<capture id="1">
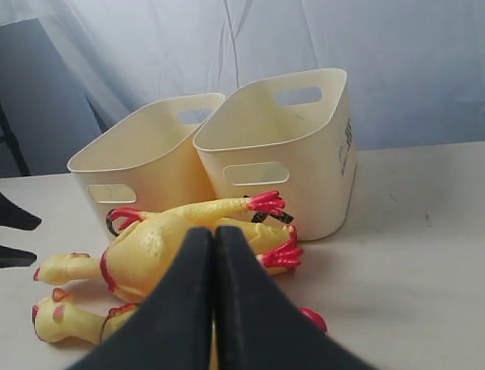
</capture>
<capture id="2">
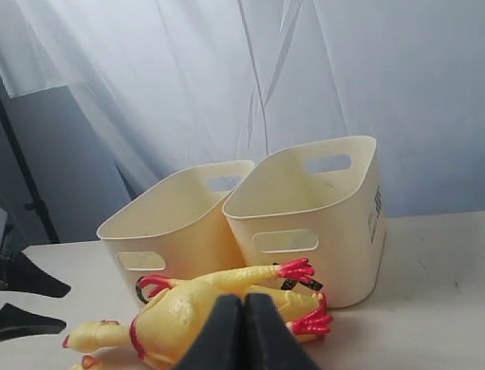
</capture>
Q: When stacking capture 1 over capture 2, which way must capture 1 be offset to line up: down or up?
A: Down.
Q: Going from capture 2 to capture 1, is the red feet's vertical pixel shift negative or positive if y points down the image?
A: Negative.
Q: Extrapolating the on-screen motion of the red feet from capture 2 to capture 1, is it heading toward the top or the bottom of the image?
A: The top.
